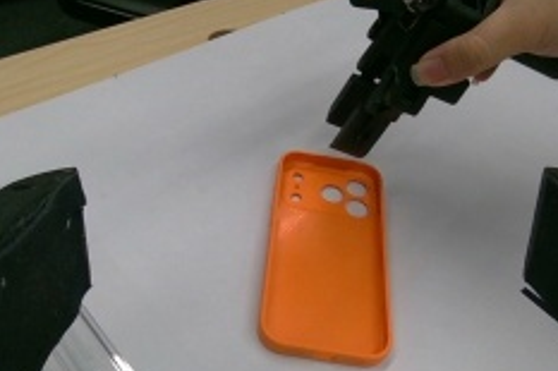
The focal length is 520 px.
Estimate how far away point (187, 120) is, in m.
0.405
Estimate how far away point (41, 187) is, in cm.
8.8
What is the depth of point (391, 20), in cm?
31.5
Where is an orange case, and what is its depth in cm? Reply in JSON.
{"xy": [326, 312], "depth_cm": 30.4}
